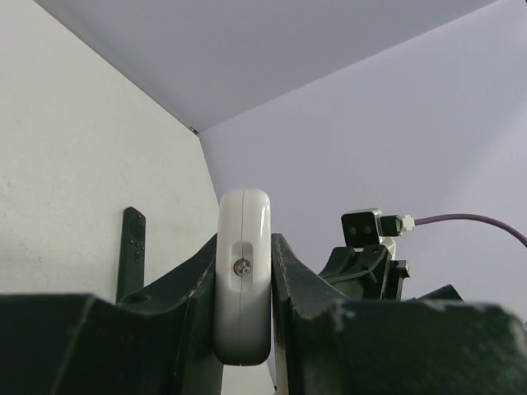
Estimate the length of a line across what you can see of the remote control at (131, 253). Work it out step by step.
Actual size ≈ 3.4 cm
Opposite edges: (120, 253), (144, 255)
Size in the image = √((144 − 120)² + (255 − 253)²) = 24 px
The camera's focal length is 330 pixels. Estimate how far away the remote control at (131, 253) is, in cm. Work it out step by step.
Distance = focal length × actual size / size in the image = 330 × 3.4 / 24 = 46.8 cm
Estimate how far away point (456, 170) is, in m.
0.78
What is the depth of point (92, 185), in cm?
43.0
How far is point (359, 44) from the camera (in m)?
0.84
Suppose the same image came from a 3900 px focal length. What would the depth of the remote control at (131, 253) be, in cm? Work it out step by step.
Distance = focal length × actual size / size in the image = 3900 × 3.4 / 24 = 552.5 cm
